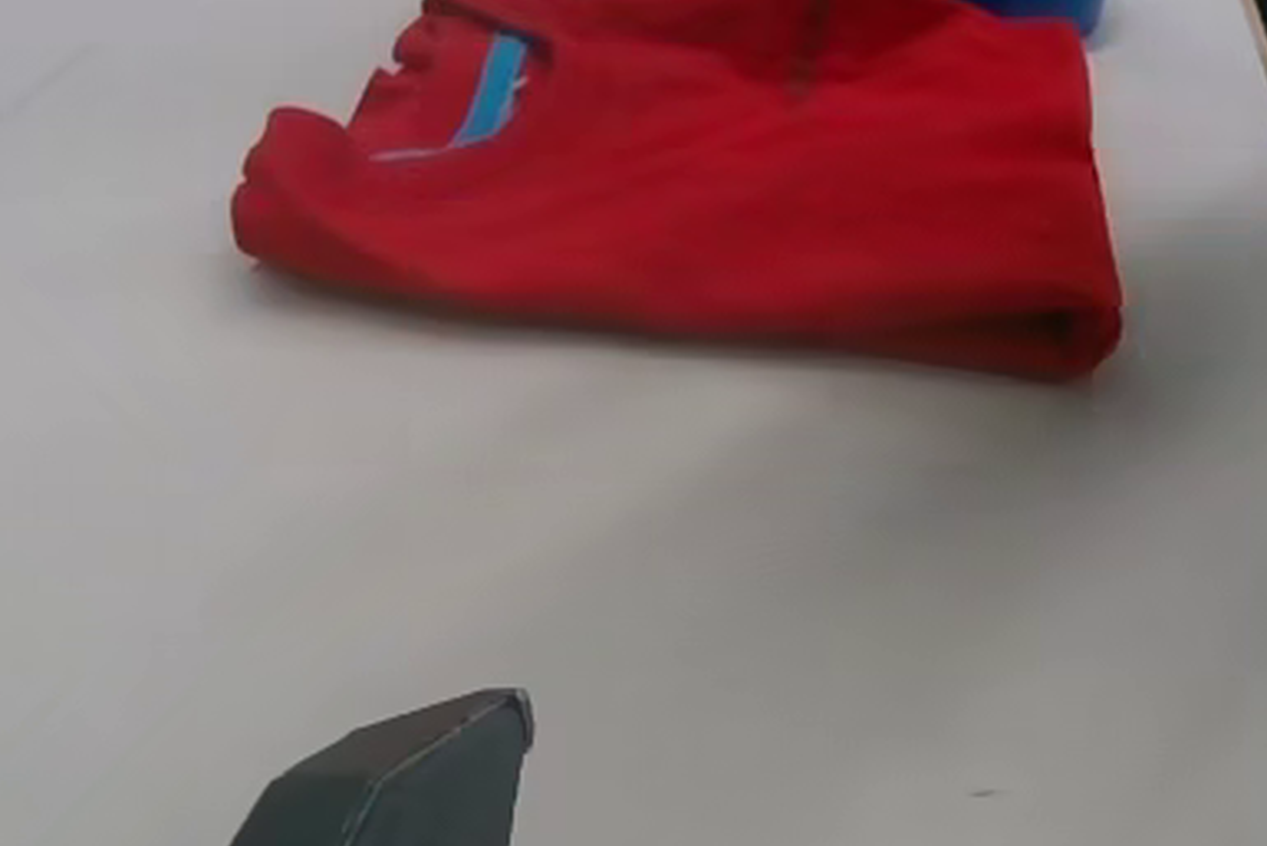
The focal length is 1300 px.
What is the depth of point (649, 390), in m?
0.270
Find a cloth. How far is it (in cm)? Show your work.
Position in the image: (751, 136)
Endpoints: (366, 91), (1098, 174)
Apparent size = √((1098 − 366)² + (174 − 91)²) = 737 px
Actual size ≈ 19.1 cm
Depth = focal length × actual size ÷ apparent size = 1300 × 19.1 ÷ 737 = 33.7 cm
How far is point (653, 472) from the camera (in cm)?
24.9
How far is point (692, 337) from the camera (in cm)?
28.5
